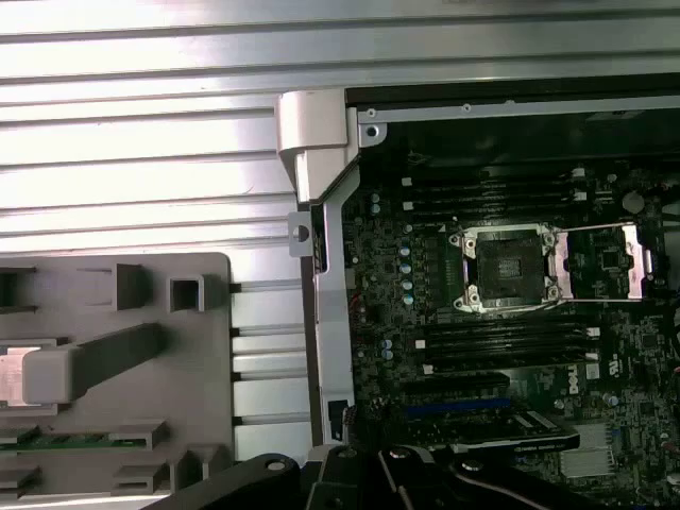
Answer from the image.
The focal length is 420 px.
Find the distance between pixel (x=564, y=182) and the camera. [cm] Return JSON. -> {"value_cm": 35.8}
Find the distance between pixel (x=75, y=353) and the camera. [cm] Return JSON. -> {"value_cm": 24.1}
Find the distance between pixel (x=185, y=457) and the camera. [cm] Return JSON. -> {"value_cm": 36.1}
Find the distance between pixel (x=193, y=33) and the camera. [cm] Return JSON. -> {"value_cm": 38.4}
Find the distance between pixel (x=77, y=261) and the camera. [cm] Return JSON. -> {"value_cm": 37.2}
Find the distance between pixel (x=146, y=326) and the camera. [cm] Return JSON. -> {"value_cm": 36.0}
